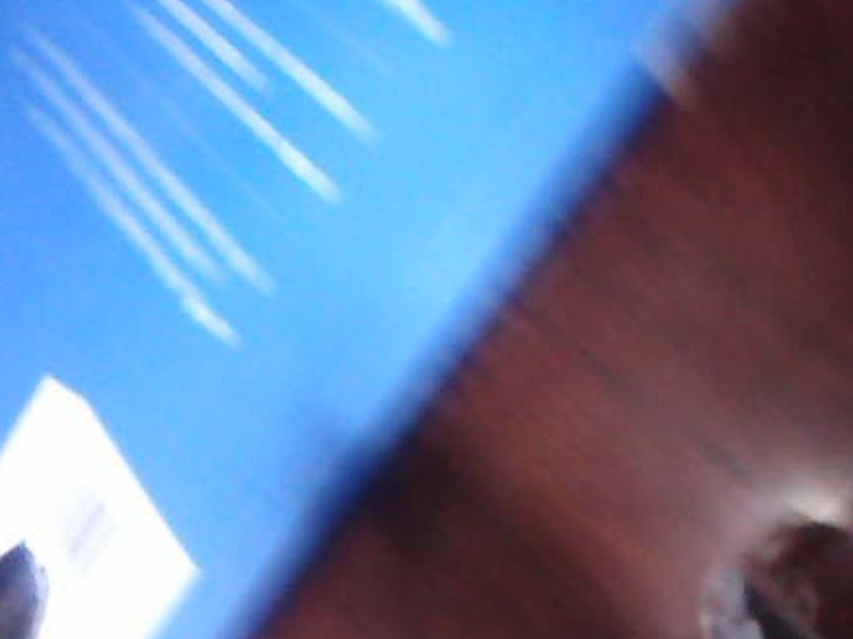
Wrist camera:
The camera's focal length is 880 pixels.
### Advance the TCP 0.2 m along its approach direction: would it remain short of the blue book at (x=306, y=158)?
No.

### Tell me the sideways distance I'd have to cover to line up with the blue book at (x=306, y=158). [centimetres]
2.0 left

